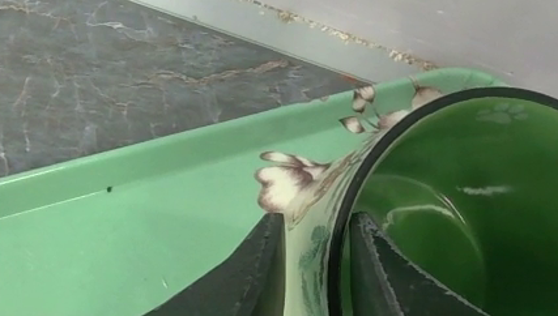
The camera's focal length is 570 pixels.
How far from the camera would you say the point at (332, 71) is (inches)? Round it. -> 11 inches
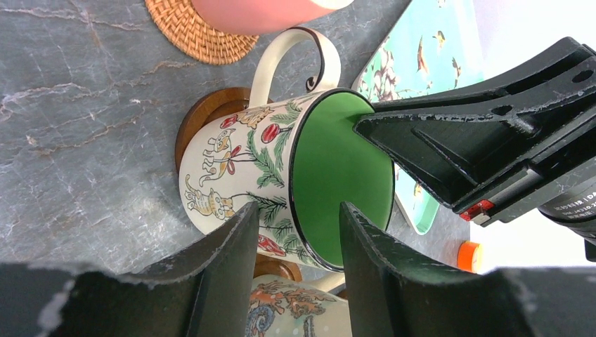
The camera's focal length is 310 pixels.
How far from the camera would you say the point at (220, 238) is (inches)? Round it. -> 4 inches
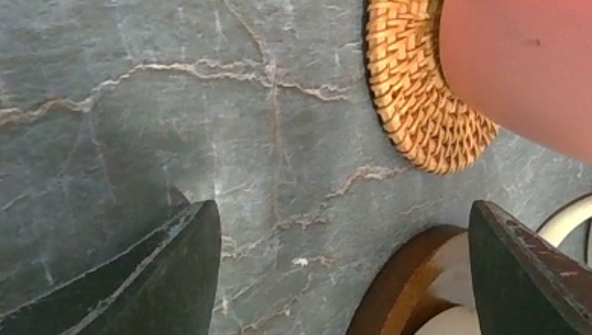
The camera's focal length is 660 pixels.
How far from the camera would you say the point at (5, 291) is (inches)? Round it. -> 5 inches
